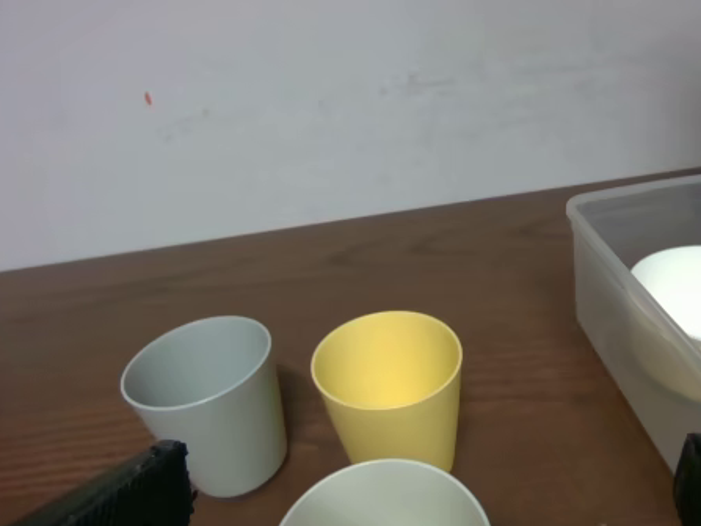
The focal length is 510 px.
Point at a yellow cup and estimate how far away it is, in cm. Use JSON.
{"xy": [385, 363], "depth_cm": 30.0}
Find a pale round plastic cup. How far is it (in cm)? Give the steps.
Pixel: (207, 379)
Edge pixels: (169, 331), (278, 467)
Size in the image = sqrt((278 - 169)^2 + (467 - 331)^2) = 174 px
True size ≈ 10.1 cm
Depth = focal length * true size / size in the image = 510 * 10.1 / 174 = 29.6 cm
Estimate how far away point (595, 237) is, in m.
0.318
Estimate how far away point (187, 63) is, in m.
0.490
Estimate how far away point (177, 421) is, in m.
0.244
